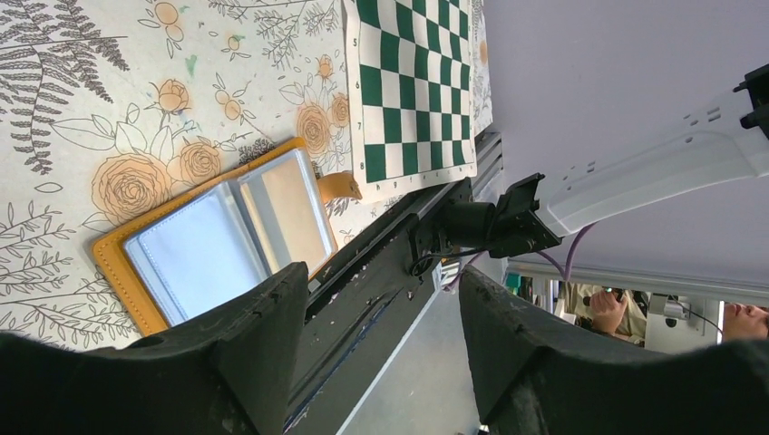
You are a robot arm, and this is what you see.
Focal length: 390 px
To reach the chequered board at (409, 58), the hand has to go right.
Looking down the gripper's axis, the fingertips are behind the chequered board at (409, 58) by 0.343 m.
